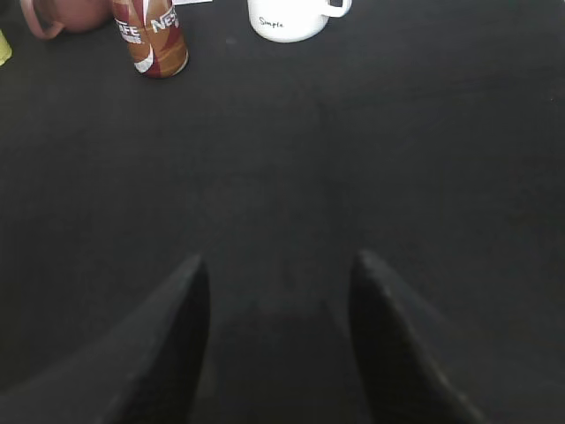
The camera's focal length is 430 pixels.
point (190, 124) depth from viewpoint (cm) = 37.5
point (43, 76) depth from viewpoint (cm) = 43.7
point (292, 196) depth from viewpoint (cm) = 31.9
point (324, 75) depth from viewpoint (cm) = 39.6
